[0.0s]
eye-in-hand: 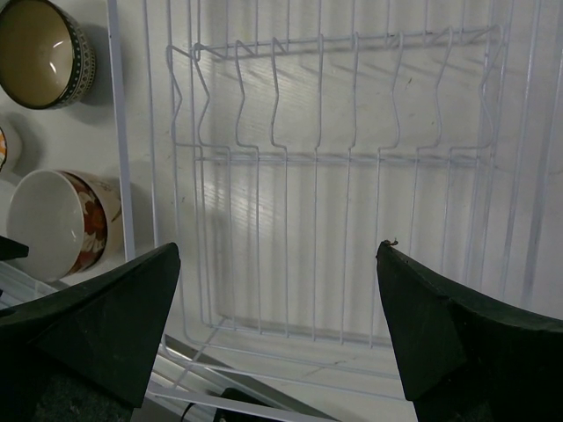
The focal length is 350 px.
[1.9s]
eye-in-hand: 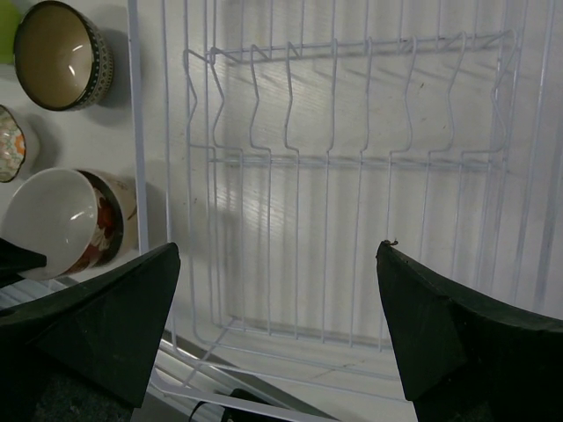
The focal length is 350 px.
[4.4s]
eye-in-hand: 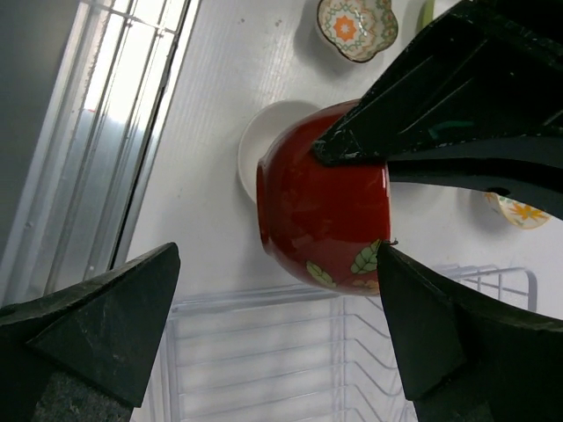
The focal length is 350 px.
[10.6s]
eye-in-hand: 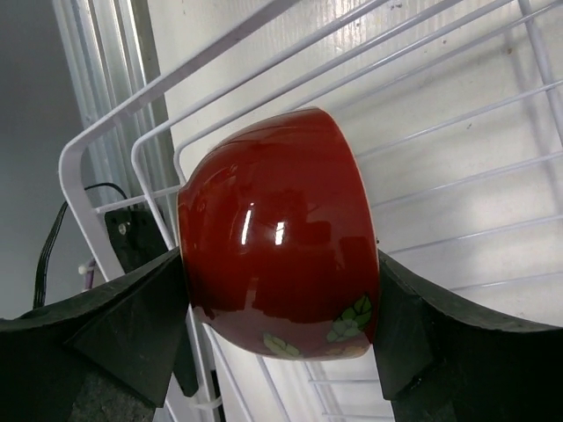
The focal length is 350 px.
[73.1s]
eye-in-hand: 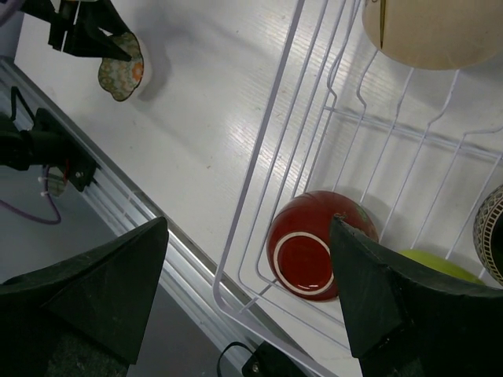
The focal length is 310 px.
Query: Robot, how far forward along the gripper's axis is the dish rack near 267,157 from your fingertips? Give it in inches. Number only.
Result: 7.7
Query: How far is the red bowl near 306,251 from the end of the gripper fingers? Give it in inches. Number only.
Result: 5.7
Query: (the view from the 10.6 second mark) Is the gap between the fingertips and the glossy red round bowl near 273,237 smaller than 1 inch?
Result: No.
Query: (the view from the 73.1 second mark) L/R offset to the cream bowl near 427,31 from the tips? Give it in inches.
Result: 4.7 right
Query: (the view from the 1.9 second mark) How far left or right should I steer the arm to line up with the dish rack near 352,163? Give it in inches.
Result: 2.7 right
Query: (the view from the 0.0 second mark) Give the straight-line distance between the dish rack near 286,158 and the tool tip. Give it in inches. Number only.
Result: 8.7
